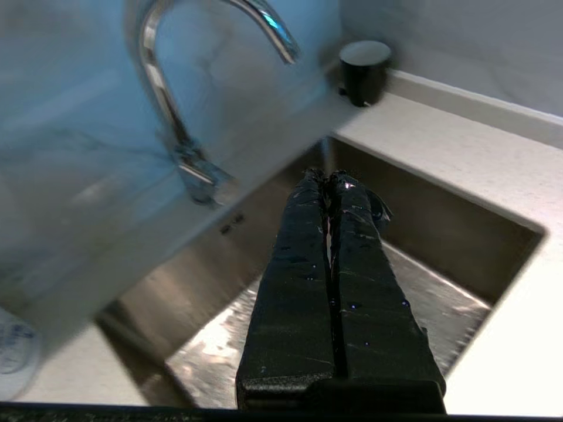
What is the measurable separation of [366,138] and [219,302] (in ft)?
1.354

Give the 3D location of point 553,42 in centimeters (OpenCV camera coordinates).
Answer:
(37.7, -23.4, 52.4)

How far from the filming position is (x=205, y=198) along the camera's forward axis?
2.079ft

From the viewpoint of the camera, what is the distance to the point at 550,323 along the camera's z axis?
418mm

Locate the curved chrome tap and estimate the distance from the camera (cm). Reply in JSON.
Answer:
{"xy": [169, 117], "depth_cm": 55.5}

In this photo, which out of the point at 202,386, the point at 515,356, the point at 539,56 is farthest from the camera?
the point at 202,386

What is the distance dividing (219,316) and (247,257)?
13.4 centimetres

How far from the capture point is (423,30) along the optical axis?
0.654 m

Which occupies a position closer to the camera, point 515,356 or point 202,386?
point 515,356

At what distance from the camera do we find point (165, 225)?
64.6 centimetres

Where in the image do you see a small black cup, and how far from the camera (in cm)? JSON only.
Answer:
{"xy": [363, 70], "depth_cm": 68.1}

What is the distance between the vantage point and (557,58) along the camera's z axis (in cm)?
53.2

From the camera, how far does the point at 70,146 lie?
53.2cm

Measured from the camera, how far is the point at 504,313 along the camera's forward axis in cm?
43.4

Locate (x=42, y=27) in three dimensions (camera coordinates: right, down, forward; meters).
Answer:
(-0.279, -0.215, 0.452)

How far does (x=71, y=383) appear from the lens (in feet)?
1.579

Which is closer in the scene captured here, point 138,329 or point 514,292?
point 514,292

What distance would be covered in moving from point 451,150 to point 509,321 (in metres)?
0.303

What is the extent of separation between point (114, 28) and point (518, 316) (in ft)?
2.009
